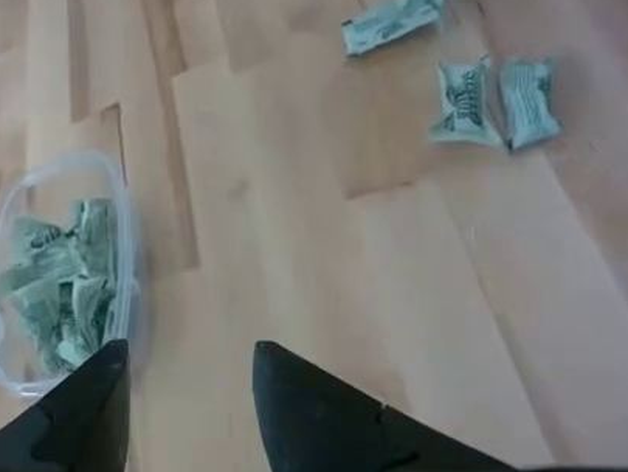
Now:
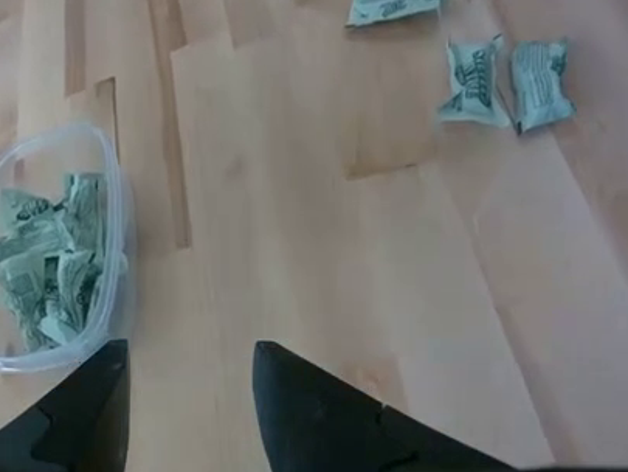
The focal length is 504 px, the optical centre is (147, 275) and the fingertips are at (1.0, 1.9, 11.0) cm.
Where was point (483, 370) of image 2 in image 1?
[483, 377]
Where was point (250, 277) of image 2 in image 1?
[257, 293]
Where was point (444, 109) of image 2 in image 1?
[437, 129]
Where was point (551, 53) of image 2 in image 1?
[536, 73]
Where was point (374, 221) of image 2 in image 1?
[375, 238]
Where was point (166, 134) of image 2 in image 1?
[171, 158]
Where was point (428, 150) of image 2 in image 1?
[425, 169]
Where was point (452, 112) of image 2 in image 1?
[444, 132]
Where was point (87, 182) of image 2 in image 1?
[97, 209]
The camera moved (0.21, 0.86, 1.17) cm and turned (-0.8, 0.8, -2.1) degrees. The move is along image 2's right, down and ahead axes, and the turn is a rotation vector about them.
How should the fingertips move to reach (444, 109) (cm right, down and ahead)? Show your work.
In image 1: (437, 129)
Lens distortion: small
Without the rotation = (437, 129) rotated by (0.8, -0.8, 2.1) degrees = (434, 133)
Shift in y = 133 - 109 = 24 px
Pixels from centre = 133 - 275 = -142 px
Depth = (focal length × move down - pixels from centre × move ahead) / shift = (504 × 0.86 - (-142) × 1.17) / 24 = (433.44 - (-166.14)) / 24 = 599.58 / 24 = 25.0 cm
Right of the camera ≈ 14.9 cm
Down from the camera ≈ -8.3 cm
From the fingertips = (right, down, depth) - fingertips = (14.9, -8.3, 25.0) - (1.0, 1.9, 11.0) = (13.9, -10.2, 14.0) cm
Is that point where the fingertips would close? no
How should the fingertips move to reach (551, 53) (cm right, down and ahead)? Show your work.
In image 1: (536, 73)
Lens distortion: small
Without the rotation = (536, 73) rotated by (0.8, -0.8, 2.1) degrees = (534, 81)
Shift in y = 81 - 53 = 28 px
Pixels from centre = 81 - 275 = -194 px
Depth = (focal length × move down - pixels from centre × move ahead) / shift = (504 × 0.86 - (-194) × 1.17) / 28 = (433.44 - (-226.98)) / 28 = 660.42 / 28 = 23.6 cm
Right of the camera ≈ 19.2 cm
Down from the camera ≈ -10.5 cm
From the fingertips = (right, down, depth) - fingertips = (19.2, -10.5, 23.6) - (1.0, 1.9, 11.0) = (18.2, -12.4, 12.6) cm
Is that point where the fingertips would close? no
